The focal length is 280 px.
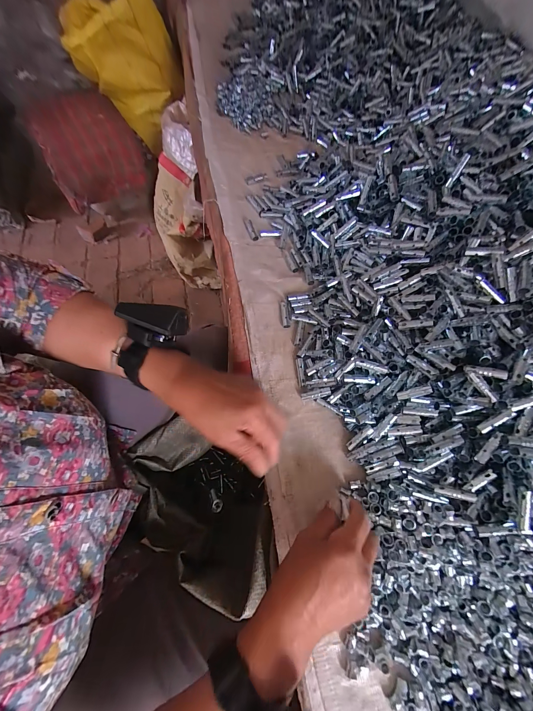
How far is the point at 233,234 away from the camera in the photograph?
0.451m

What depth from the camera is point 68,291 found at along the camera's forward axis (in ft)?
0.945

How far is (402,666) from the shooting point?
271 millimetres

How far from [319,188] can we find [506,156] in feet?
0.791

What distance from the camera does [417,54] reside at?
598 mm

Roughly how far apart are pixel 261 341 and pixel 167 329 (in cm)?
15.3

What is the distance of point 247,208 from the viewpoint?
47.4 cm

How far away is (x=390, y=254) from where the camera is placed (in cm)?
39.8

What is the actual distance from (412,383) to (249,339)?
21.6cm

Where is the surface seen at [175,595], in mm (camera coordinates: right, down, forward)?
(-107, 281, 326)

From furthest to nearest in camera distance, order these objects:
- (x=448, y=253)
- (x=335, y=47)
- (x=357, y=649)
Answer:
(x=335, y=47) → (x=448, y=253) → (x=357, y=649)

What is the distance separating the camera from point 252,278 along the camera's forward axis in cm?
43.0

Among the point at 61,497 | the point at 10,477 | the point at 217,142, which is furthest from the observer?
the point at 217,142

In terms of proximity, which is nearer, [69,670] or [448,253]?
[69,670]

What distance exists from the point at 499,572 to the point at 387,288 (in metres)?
0.339

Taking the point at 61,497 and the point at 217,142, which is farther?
the point at 217,142

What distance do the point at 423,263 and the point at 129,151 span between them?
2.845ft

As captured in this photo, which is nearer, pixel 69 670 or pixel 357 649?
pixel 69 670

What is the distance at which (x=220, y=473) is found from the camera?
632mm

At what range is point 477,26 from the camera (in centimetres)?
57.2

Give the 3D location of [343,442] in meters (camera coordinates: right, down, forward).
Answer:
(0.099, 0.112, 0.357)

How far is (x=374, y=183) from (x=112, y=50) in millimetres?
702

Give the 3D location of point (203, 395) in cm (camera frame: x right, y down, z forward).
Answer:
(-6.1, 3.9, 27.0)
